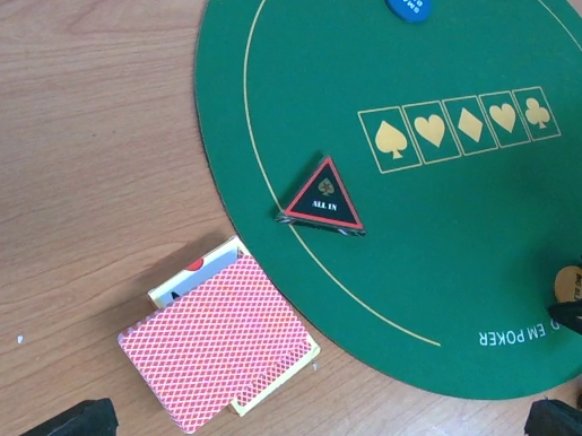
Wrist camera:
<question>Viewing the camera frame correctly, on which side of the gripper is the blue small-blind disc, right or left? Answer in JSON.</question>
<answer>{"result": "right"}</answer>
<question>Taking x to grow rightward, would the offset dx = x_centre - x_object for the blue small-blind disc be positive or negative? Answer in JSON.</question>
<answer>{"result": "negative"}</answer>
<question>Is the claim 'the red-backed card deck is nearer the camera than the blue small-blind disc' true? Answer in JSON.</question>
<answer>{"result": "yes"}</answer>
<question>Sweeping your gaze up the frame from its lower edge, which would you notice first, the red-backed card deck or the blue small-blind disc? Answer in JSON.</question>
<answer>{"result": "the red-backed card deck"}</answer>
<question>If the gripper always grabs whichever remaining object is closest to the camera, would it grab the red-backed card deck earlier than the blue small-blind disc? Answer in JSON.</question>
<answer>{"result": "yes"}</answer>
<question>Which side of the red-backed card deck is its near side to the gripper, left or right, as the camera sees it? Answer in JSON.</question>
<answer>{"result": "right"}</answer>
